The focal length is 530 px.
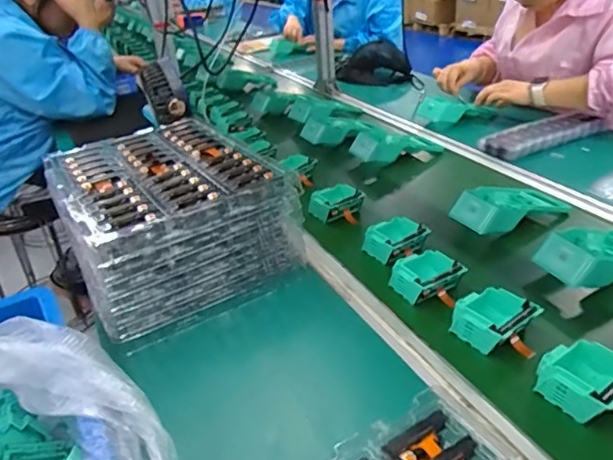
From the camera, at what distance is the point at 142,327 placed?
0.65 metres

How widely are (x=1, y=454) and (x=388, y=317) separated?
47.5 cm

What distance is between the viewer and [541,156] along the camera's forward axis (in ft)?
3.46

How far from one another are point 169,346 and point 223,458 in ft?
0.64

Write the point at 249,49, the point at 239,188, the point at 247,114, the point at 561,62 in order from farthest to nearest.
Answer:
the point at 249,49 → the point at 247,114 → the point at 561,62 → the point at 239,188

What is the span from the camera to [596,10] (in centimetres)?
114.7

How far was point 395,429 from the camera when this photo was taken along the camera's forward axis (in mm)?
469

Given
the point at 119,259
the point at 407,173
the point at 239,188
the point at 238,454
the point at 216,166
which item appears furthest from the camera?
the point at 407,173

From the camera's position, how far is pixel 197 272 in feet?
2.19

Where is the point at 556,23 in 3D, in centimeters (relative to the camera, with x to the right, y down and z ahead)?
(57.3, -47.4, 121.6)

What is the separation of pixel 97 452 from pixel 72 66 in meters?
1.27

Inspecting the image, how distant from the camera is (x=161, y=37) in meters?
1.26

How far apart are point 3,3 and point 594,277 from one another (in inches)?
60.18

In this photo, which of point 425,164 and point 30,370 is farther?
point 425,164

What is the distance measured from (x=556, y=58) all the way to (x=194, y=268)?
3.285ft

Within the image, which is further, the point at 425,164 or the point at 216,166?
the point at 425,164

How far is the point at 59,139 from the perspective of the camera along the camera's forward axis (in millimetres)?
1496

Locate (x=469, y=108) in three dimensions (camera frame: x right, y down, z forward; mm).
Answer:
(392, -291, 1270)

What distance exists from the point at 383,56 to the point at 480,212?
1.01 m

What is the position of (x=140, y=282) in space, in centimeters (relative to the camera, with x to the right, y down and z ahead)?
(-20.1, 6.4, 63.5)

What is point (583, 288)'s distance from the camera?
0.68 metres

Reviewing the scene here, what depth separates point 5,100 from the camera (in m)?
1.41

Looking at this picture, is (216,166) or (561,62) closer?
(216,166)
